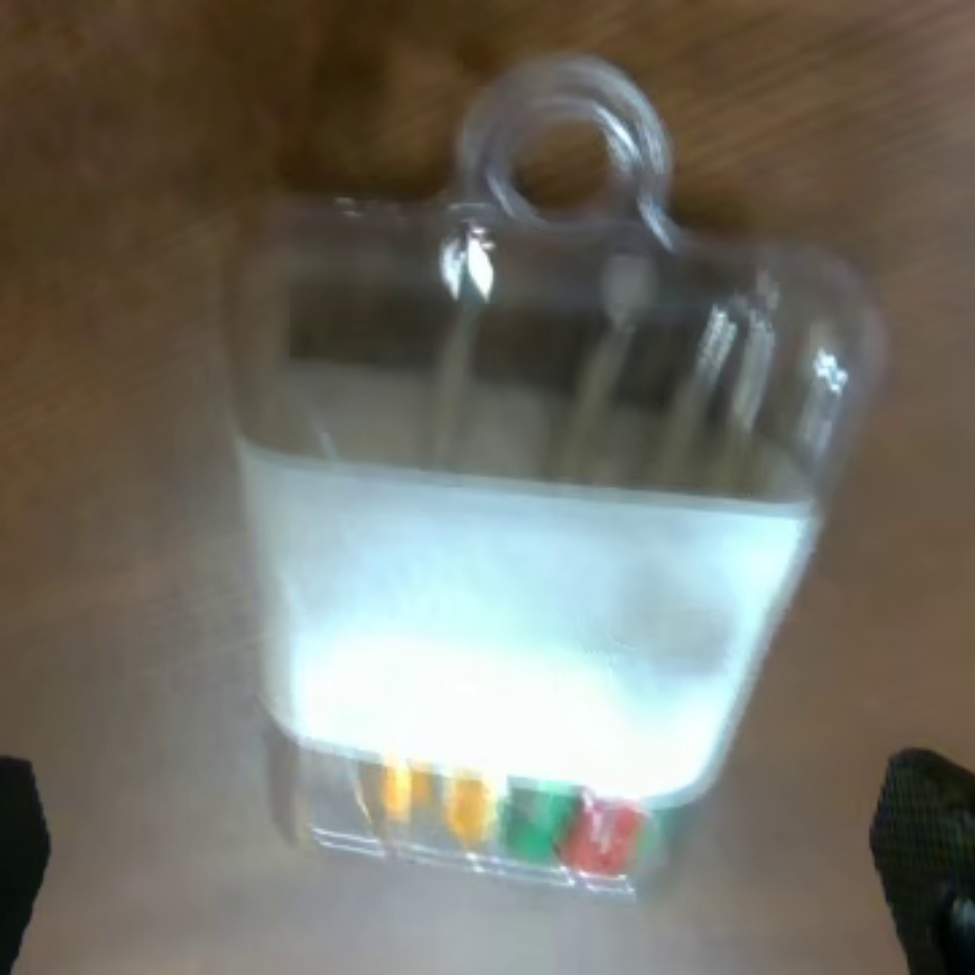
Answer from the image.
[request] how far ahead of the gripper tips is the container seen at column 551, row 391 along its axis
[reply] For the fingertips to be even with the container seen at column 551, row 391, the arm must advance 45 mm.
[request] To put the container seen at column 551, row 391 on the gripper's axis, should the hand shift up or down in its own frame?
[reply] For pointing at the container seen at column 551, row 391, the required vertical shift in the gripper's own frame is up.
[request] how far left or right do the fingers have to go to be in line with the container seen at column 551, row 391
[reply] The off-center distance of the container seen at column 551, row 391 from the gripper centerline is 13 mm to the right.
